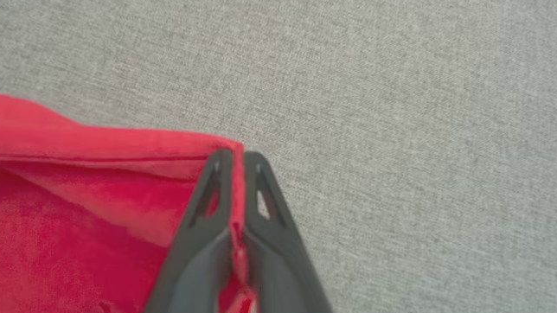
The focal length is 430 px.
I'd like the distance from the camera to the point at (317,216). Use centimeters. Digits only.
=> 17.3
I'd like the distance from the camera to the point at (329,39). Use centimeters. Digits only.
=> 19.8
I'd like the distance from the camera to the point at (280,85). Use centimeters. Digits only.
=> 18.4
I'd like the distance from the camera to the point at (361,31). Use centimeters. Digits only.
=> 20.4
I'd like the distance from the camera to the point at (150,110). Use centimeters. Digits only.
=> 16.6
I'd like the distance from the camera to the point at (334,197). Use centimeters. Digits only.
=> 17.7
